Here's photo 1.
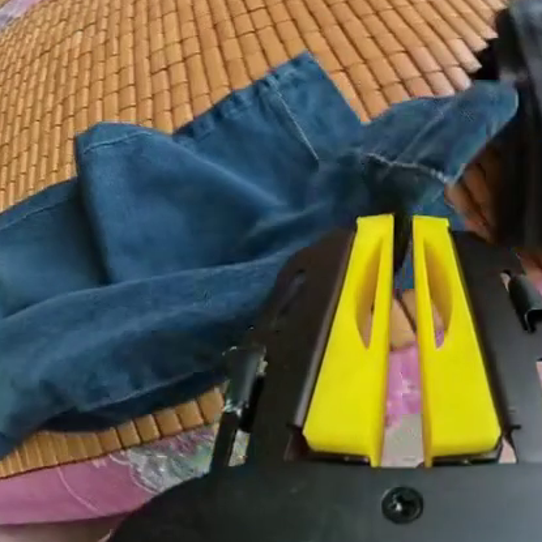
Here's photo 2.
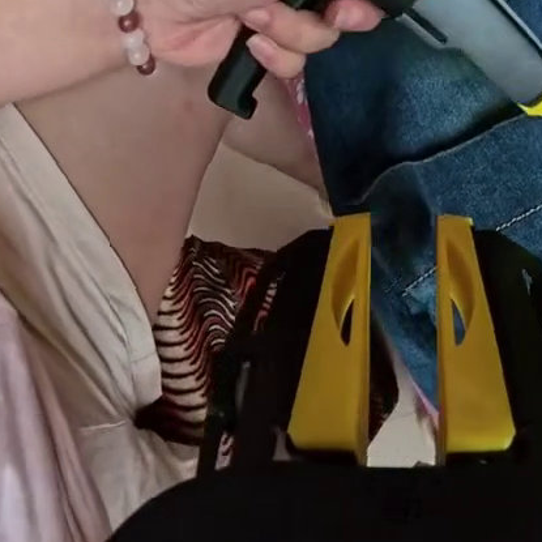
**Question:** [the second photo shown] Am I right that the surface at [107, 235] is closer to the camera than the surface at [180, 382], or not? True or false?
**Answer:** True

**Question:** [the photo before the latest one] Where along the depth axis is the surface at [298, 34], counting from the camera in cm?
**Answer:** 37.3 centimetres

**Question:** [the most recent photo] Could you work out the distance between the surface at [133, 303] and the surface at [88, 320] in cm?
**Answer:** 3.8 centimetres

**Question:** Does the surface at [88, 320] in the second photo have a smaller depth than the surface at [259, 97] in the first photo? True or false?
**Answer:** True

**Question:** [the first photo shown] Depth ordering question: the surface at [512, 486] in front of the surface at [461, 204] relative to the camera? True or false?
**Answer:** True

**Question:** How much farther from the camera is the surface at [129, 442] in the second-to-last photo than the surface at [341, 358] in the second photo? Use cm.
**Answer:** 23.1 centimetres

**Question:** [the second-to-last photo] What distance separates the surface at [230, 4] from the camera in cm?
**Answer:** 41.9 centimetres

